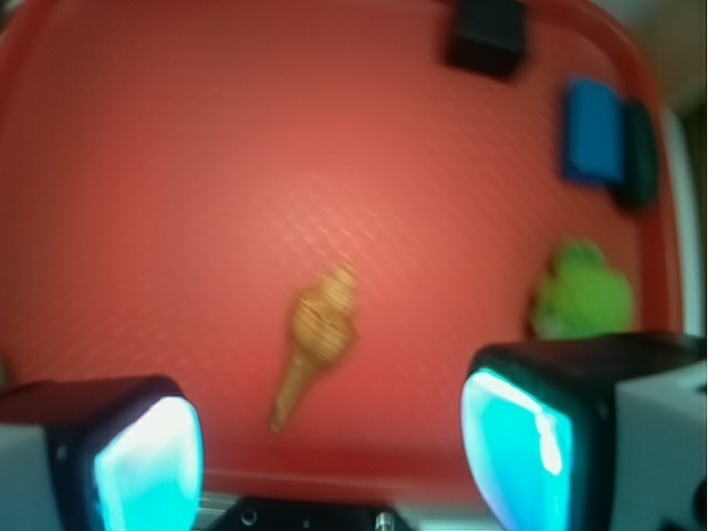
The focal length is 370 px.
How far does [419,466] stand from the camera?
0.555 ft

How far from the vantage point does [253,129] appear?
0.641 ft

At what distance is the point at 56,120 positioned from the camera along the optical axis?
0.19 meters

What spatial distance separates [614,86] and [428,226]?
16.6 cm

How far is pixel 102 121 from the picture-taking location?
0.621ft

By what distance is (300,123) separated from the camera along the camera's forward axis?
0.20 meters

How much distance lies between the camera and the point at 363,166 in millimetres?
197

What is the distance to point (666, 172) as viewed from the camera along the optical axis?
0.638ft

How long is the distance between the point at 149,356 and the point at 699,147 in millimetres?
358

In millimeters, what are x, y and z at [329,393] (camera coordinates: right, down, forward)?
(-3, 59, 176)

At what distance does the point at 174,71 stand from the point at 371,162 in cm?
12.2

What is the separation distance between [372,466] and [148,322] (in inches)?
4.98

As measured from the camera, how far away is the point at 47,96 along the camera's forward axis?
0.19 meters

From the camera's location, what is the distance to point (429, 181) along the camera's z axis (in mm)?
199

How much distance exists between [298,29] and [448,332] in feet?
0.63

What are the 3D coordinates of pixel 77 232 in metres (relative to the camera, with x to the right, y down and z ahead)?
(-0.131, -0.019, 0.179)

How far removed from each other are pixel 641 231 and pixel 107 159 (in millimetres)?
303

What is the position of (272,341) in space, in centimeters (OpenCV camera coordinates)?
(-3.1, 3.4, 17.8)
